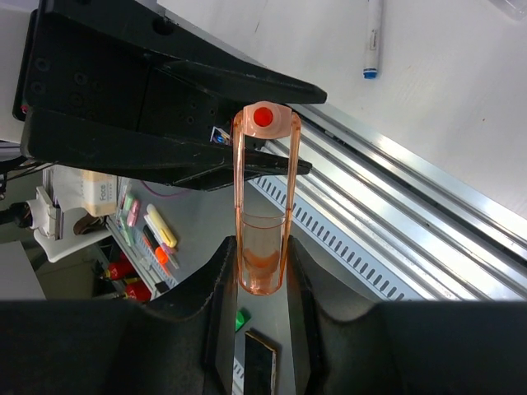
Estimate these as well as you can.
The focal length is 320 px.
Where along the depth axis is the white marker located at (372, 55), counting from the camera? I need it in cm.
35.7 cm

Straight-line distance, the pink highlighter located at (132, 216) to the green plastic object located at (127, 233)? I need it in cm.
7.4 cm

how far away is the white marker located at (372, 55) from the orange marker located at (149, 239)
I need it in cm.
62.2 cm

